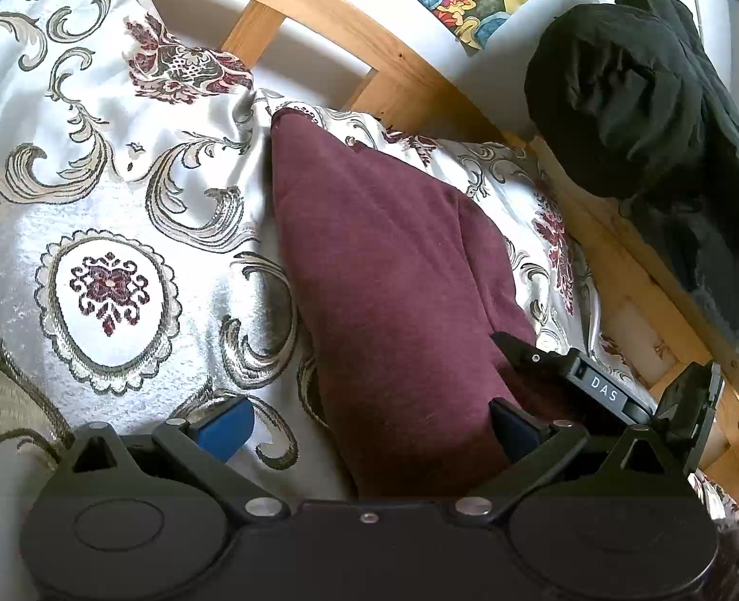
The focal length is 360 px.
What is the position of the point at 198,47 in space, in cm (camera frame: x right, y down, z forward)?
(-17.4, -26.2, 26.7)

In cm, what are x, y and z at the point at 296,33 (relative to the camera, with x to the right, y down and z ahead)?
(-8.6, -31.8, 33.1)

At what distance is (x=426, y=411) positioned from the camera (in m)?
0.128

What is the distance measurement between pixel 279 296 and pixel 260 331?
2.4 cm

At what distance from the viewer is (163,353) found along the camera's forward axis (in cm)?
11.8

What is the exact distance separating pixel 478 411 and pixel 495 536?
8.2 centimetres

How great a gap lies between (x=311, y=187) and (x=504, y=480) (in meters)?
0.160

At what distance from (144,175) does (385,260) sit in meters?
0.148

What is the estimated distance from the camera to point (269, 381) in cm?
14.7

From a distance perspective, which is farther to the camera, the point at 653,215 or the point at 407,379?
the point at 653,215

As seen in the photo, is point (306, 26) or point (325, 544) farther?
point (306, 26)

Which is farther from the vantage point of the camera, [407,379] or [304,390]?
[304,390]

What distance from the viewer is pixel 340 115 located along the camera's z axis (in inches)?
15.39

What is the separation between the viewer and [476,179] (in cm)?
43.1

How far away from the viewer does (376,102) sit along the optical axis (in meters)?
0.434

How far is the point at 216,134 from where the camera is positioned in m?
0.224

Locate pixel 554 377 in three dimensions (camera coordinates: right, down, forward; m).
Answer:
(0.111, 0.045, 0.190)

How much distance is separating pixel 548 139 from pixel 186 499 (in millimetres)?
486

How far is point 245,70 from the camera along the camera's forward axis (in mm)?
295

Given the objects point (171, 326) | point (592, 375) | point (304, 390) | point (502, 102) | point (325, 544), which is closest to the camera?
point (325, 544)

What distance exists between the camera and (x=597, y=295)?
1.511ft

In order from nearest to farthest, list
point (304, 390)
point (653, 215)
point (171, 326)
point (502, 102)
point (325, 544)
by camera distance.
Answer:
point (325, 544) < point (171, 326) < point (304, 390) < point (653, 215) < point (502, 102)

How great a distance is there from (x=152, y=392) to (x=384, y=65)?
0.454m
